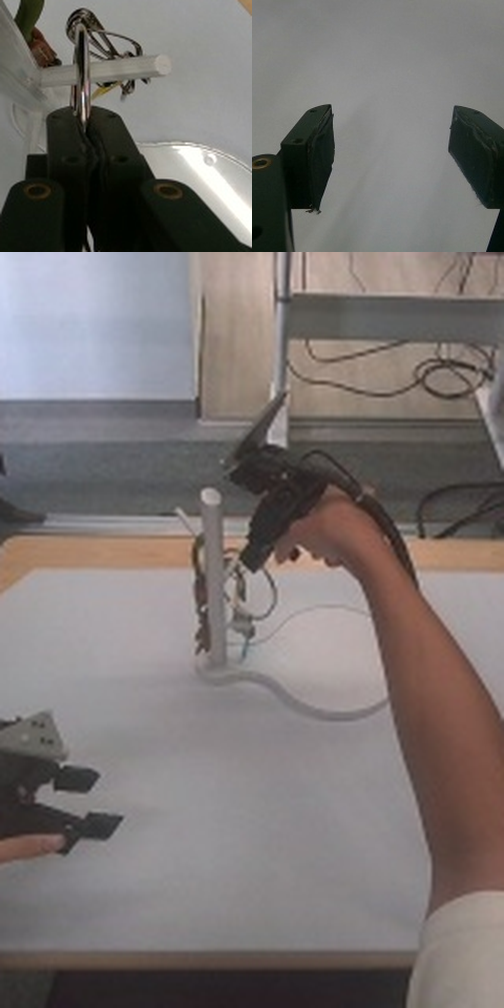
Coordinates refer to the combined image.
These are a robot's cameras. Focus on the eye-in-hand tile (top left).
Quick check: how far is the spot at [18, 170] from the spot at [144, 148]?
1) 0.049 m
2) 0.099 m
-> 2)
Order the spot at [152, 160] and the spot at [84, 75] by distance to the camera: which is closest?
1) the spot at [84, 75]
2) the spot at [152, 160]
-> 1)
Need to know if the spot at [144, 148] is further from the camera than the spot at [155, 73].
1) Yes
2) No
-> 1)
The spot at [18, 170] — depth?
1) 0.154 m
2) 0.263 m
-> 2)
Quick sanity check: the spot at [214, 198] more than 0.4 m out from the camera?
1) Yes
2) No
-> 2)
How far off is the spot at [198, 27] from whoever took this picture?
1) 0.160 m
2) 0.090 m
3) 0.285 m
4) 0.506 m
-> 3)
